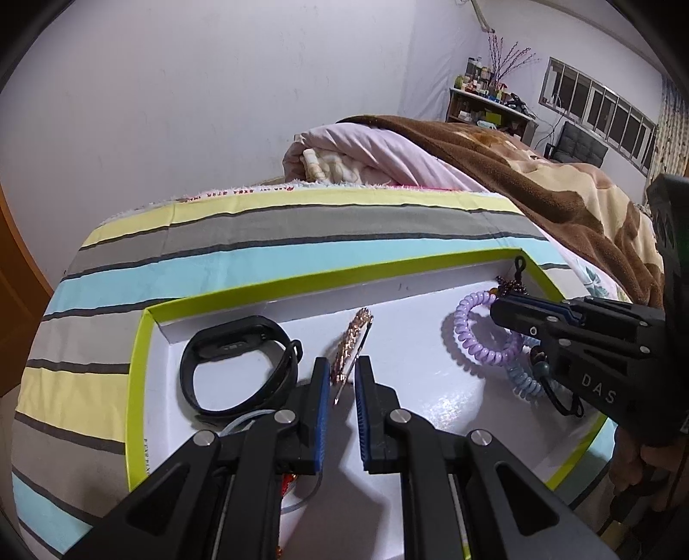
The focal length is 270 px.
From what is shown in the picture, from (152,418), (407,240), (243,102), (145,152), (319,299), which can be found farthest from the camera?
(243,102)

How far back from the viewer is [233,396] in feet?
0.403

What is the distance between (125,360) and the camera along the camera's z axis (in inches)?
4.94

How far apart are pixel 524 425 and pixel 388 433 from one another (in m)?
0.112

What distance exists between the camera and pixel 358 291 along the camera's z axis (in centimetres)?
16.0

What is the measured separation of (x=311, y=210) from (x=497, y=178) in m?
0.472

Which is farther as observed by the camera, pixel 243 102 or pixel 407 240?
pixel 243 102

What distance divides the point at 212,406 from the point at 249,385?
0.024 metres

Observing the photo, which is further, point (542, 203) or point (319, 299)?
point (542, 203)

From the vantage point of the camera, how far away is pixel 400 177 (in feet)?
1.446

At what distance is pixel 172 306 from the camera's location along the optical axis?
0.124 meters

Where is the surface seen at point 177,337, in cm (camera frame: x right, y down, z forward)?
(-9.7, 2.4, 13.4)

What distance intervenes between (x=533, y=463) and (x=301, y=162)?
2.060 feet

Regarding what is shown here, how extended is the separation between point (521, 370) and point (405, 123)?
0.569 metres

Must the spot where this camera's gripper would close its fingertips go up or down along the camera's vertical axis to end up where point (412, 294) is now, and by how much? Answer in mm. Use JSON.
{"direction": "up", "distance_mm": 36}

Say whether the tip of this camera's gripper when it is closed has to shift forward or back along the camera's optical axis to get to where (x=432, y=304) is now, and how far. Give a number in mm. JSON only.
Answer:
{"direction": "forward", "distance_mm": 46}

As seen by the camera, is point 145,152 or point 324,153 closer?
point 324,153

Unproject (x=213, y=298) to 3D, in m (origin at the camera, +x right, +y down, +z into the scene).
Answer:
(-0.068, 0.002, 0.131)

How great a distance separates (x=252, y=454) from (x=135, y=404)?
0.074m

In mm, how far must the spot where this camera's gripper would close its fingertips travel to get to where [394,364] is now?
34

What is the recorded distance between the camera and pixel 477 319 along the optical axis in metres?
0.171

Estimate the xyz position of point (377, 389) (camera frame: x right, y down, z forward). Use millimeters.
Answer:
(14, 35, 95)

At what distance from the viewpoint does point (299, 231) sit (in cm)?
21.8

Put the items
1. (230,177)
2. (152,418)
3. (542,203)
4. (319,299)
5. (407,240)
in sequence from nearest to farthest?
(152,418), (319,299), (407,240), (542,203), (230,177)

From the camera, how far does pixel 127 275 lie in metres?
0.172

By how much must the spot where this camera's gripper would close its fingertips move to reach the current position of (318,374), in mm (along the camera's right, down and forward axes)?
(-9, -3, -27)

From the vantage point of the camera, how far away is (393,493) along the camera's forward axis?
3.80 inches
